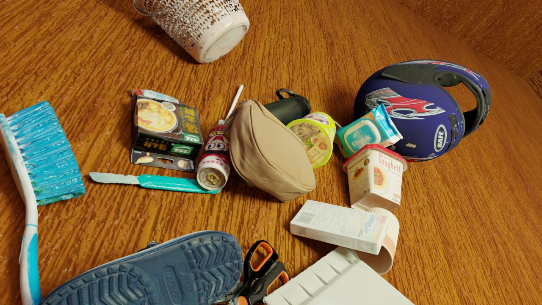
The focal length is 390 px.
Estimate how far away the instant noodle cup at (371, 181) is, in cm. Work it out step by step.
Edges: (367, 144), (367, 210)
Physical size parallel to the image plane ≈ 14.3 cm
Apparent size = 210 - 144 = 66 px
Depth = focal length × physical size / apparent size = 390 × 14.3 / 66 = 84.5 cm
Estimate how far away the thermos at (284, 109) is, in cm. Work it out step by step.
Edges: (276, 90), (304, 116)
Physical size parallel to the image plane ≈ 8.3 cm
Apparent size = √((304 - 276)² + (116 - 90)²) = 38 px
Depth = focal length × physical size / apparent size = 390 × 8.3 / 38 = 85.2 cm
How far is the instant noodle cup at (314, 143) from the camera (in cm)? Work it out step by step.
Edges: (295, 119), (323, 165)
Physical size parallel to the image plane ≈ 11.6 cm
Apparent size = √((323 - 295)² + (165 - 119)²) = 54 px
Depth = focal length × physical size / apparent size = 390 × 11.6 / 54 = 83.8 cm
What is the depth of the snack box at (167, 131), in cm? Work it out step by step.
Edges: (170, 96), (170, 169)
Physical size parallel to the image plane ≈ 12.7 cm
Apparent size = 169 - 96 = 73 px
Depth = focal length × physical size / apparent size = 390 × 12.7 / 73 = 67.8 cm
